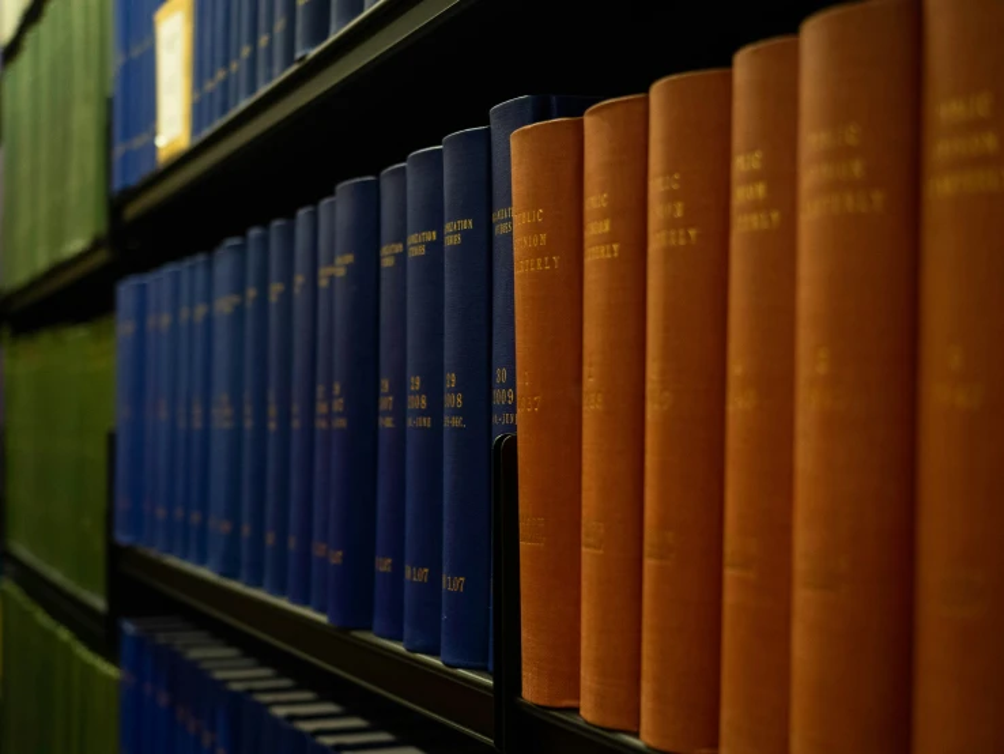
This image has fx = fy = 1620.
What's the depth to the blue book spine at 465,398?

73.2 centimetres

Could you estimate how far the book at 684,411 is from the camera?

58.7 centimetres

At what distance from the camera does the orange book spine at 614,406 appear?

62.0 centimetres

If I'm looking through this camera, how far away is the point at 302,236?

93.6 centimetres

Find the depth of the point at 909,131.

52.6 centimetres

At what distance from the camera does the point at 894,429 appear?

52.5 centimetres

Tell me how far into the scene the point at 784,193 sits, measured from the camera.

55.6 centimetres

